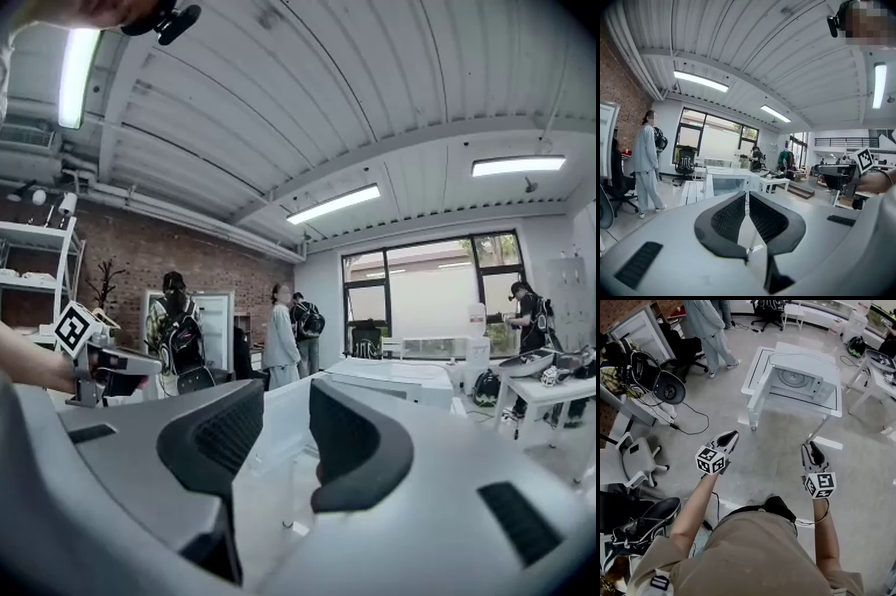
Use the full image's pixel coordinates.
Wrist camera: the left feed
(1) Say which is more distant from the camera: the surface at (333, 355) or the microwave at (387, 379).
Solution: The surface at (333, 355)
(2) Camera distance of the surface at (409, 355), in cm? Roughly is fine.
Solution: 302 centimetres
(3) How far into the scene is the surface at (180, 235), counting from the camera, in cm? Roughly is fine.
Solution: 218 centimetres
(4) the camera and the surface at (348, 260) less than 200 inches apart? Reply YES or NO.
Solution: YES
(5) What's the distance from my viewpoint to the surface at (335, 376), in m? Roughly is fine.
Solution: 0.63 metres
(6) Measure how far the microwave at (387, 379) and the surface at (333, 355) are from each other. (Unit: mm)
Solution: 3328 millimetres
